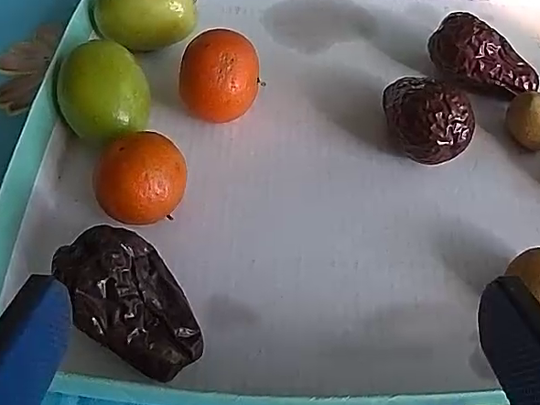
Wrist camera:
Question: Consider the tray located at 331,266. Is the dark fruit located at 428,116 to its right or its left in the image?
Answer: right

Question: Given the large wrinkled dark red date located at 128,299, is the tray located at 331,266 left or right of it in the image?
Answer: right

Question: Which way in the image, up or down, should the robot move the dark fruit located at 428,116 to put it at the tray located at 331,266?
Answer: down

